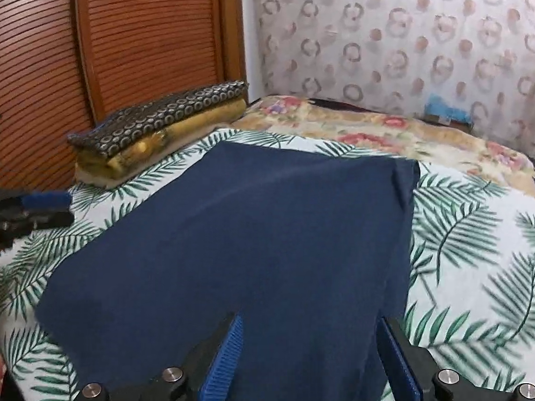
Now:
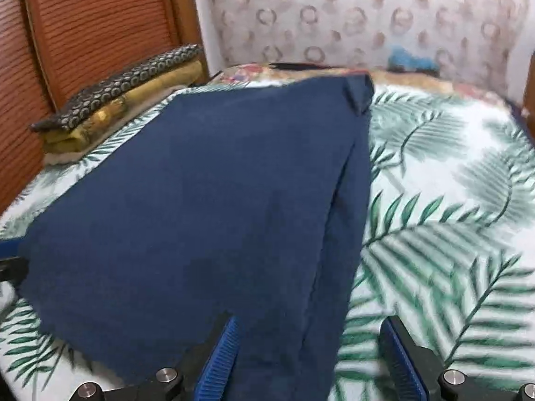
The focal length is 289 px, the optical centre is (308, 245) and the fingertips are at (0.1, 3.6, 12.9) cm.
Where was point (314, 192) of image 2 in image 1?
[353, 289]
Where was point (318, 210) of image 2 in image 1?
[355, 312]
